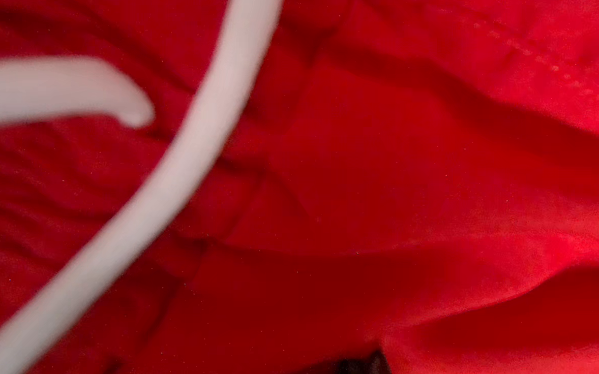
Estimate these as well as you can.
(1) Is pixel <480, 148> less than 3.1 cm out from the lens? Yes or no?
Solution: No.
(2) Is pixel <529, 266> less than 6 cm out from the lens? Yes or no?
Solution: No.
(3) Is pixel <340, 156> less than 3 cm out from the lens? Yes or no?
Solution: No.
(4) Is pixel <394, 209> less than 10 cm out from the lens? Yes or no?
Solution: Yes.
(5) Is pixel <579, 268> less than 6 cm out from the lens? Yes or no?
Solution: No.
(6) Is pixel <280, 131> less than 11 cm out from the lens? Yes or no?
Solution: Yes.
